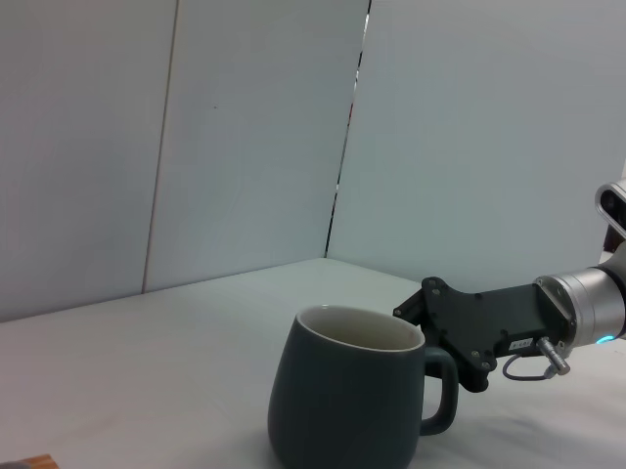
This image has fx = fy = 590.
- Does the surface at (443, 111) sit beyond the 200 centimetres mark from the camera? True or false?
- false
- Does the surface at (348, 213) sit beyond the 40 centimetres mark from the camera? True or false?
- true
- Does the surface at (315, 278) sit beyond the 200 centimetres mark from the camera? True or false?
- false
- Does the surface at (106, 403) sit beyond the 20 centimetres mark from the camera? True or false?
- true
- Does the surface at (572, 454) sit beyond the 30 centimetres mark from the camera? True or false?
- true
